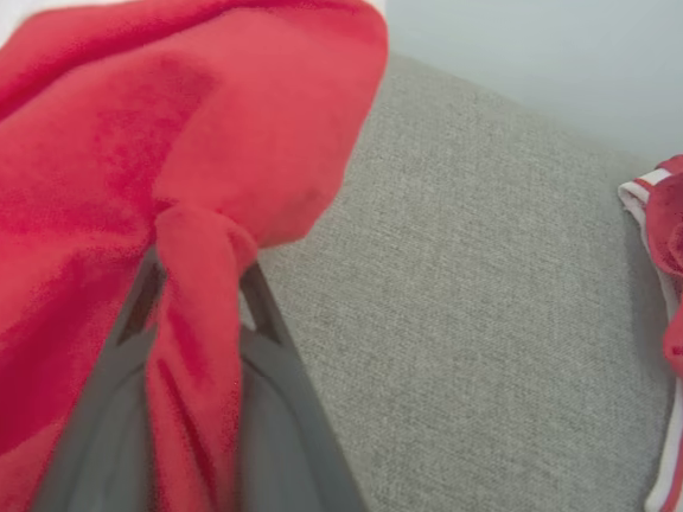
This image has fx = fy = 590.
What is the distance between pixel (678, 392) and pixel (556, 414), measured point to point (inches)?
2.0
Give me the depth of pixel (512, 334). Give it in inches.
8.4
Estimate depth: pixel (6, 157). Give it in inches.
4.2
